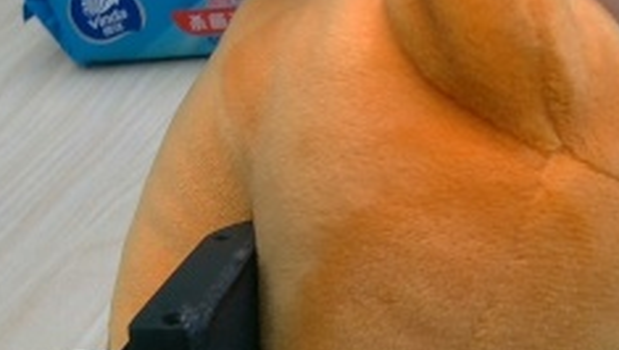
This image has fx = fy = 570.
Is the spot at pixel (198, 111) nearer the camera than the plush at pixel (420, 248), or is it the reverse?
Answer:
plush at pixel (420, 248)
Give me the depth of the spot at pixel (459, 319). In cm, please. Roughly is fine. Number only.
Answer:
7
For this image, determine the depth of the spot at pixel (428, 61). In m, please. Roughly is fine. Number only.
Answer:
0.07
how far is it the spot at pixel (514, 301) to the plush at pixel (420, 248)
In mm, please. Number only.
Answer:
14
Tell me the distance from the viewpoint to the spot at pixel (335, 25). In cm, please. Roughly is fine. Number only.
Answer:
8
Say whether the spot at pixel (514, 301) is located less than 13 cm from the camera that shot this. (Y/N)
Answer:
Y.
